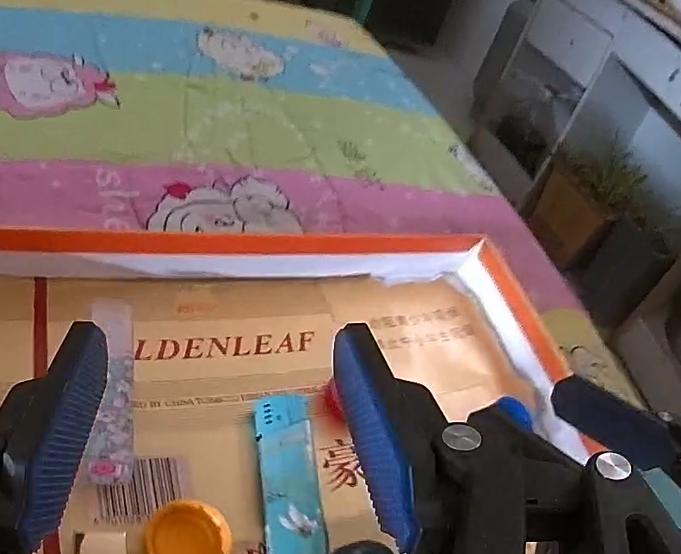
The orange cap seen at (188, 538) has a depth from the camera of 17.2 cm.
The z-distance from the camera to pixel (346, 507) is 21.4 cm.
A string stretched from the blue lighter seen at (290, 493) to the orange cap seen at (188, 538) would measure 4.3 cm.
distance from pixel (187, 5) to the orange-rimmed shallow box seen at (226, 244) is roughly 41.2 cm
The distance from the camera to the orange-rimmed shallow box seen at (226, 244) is 25.8 cm.
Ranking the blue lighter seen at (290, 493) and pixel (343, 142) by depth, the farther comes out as pixel (343, 142).
